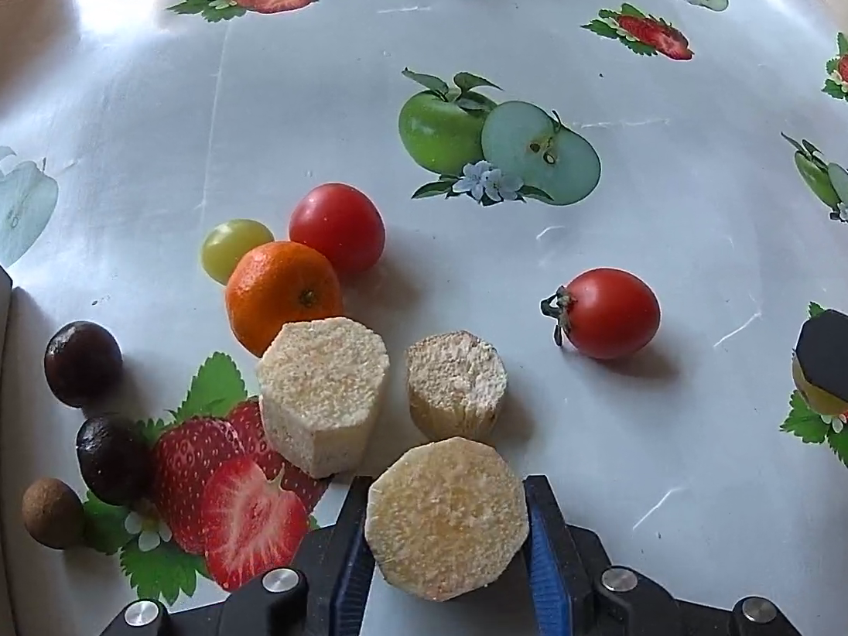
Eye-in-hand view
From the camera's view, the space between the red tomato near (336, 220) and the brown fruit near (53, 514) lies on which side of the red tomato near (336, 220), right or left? left
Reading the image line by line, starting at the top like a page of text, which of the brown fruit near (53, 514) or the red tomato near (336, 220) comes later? the brown fruit
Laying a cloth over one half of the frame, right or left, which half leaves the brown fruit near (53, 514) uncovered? right
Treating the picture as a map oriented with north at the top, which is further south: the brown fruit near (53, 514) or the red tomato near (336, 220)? the brown fruit
